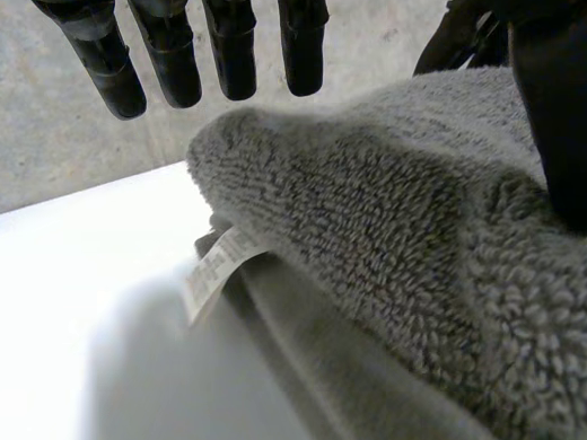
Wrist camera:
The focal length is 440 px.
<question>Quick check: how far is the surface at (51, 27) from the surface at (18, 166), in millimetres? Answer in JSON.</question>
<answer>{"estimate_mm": 167}</answer>
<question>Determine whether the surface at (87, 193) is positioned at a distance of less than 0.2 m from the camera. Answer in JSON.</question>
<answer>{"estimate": false}</answer>
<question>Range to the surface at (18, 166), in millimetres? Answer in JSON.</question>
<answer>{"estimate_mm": 544}</answer>
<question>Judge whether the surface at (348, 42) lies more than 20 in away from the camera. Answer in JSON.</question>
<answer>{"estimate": true}</answer>
